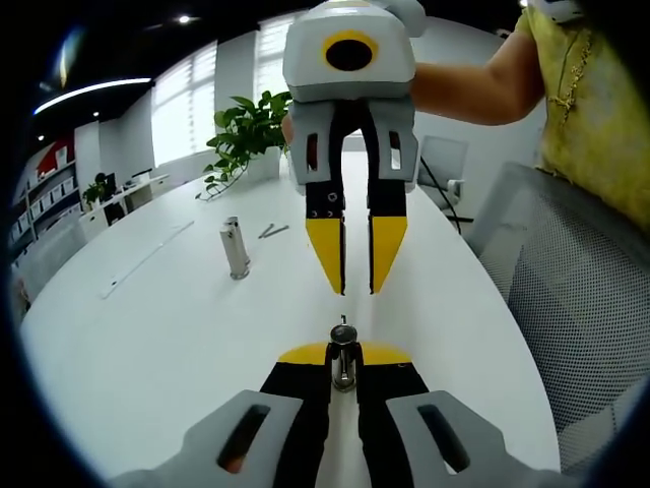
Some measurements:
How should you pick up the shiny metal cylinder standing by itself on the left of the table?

Close the jaws gently around the middle of its sides and lift it straight up so it doesn't tip over.

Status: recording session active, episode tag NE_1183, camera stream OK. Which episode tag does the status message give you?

It's NE_1183.

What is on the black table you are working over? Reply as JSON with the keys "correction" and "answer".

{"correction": "The table is white, not black.", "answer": "A shiny metal cylinder, a green plant and a few small thin items are on it."}

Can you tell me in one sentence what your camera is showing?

Two grippers with yellow-tipped jaws meet over a white table in an office, one of them holding a small metal cylinder, with a leafy plant and a person in a yellow top nearby.

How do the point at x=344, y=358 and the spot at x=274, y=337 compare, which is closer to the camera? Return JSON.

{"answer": "point at x=344, y=358"}

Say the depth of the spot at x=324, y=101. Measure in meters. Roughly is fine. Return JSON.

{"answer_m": 0.11}

